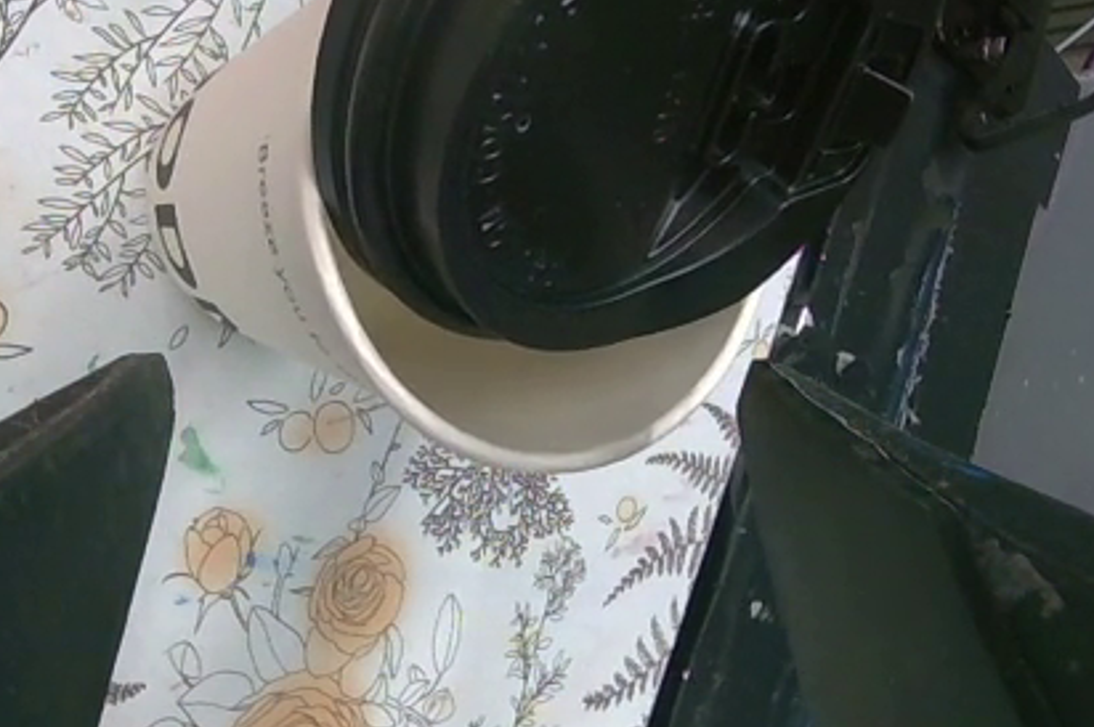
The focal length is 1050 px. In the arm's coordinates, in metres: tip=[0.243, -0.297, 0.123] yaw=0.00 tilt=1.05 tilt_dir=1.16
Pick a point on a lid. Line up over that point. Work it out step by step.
Lid: at (635, 3)
Going straight down, the gripper lands at: (455, 384)
Offset right in the picture: about -0.005 m, after correcting for the viewing angle (in raw pixels, the point is right of the landing spot)
Offset up in the picture: about 0.044 m
Picture right, in the arm's axes = (cos(yaw), sin(yaw)) = (cos(0.00), sin(0.00)) = (1.000, 0.000)
Picture up, in the arm's axes = (-sin(yaw), cos(yaw)) = (0.000, 1.000)
Move = offset right * picture right + offset up * picture up = -0.005 * (1.000, 0.000) + 0.044 * (0.000, 1.000) = (-0.005, 0.044) m
Goal = tip + move = (0.243, -0.297) + (-0.005, 0.044) = (0.238, -0.253) m
Length of the move = sqrt((-0.005)^2 + 0.044^2) = 0.044 m
Lined up to begin with (within 0.02 m)? 0.044 >= 0.02, so no
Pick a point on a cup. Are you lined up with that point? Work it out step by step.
Cup: at (248, 234)
Going straight down, the gripper lands at: (455, 384)
Offset right in the picture: about -0.023 m
Offset up in the picture: about 0.021 m
Picture right, in the arm's axes = (cos(yaw), sin(yaw)) = (cos(0.00), sin(0.00)) = (1.000, 0.000)
Picture up, in the arm's axes = (-sin(yaw), cos(yaw)) = (0.000, 1.000)
Move = offset right * picture right + offset up * picture up = -0.023 * (1.000, 0.000) + 0.021 * (0.000, 1.000) = (-0.023, 0.021) m
Goal = tip + move = (0.243, -0.297) + (-0.023, 0.021) = (0.220, -0.276) m
Length of the move = sqrt((-0.023)^2 + 0.021^2) = 0.031 m
Lined up (within 0.02 m)? 0.031 >= 0.02, so no
